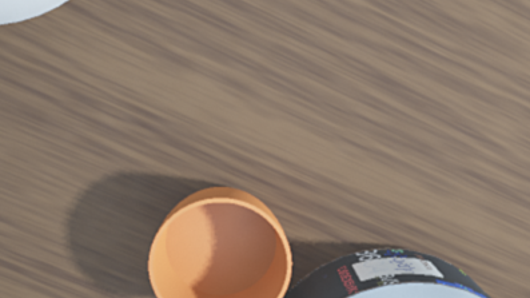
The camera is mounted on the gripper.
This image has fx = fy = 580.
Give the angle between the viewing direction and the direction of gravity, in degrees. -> 12 degrees
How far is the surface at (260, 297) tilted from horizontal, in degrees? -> 85 degrees
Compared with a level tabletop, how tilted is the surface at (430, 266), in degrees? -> 90 degrees
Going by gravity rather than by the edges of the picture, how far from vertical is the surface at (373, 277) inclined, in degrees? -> 0 degrees
